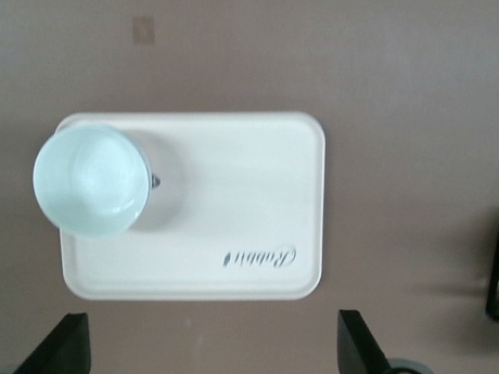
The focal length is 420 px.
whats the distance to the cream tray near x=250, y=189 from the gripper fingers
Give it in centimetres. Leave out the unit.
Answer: 32.5
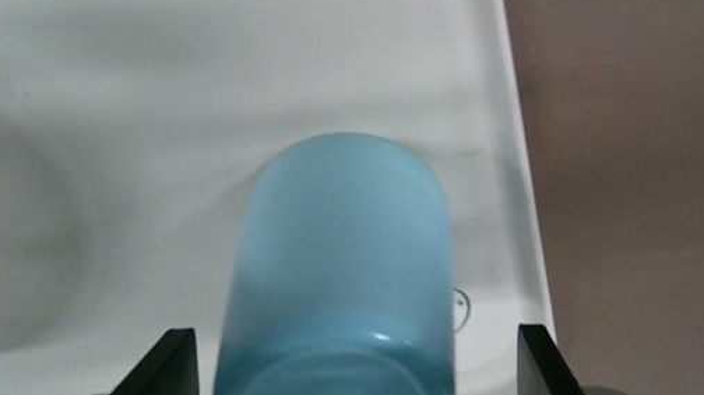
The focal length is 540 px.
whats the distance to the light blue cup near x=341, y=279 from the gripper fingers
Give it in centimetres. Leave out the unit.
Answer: 4.8
